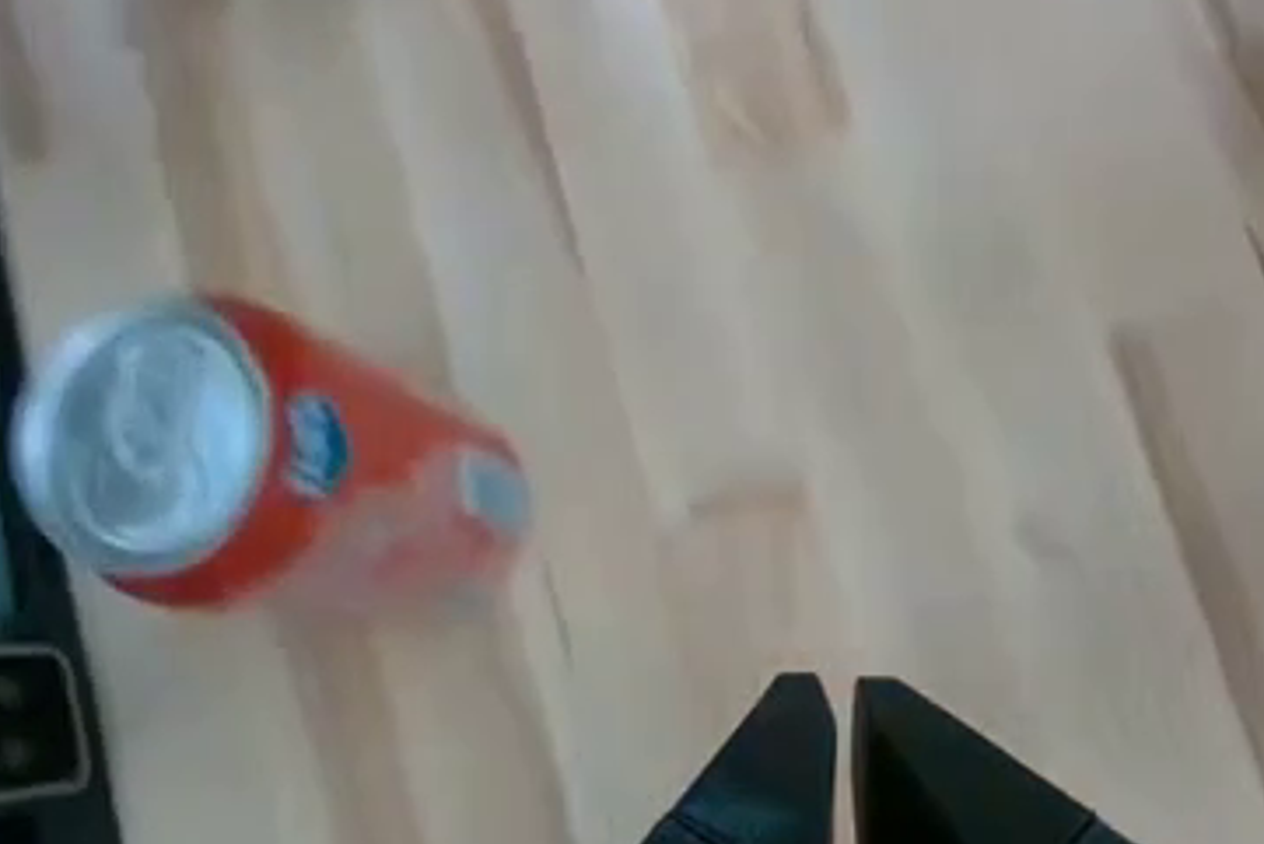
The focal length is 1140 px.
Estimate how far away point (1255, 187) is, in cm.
29.9
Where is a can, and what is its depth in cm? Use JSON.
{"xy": [243, 474], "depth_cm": 21.3}
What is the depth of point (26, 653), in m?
0.328
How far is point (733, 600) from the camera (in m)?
0.315
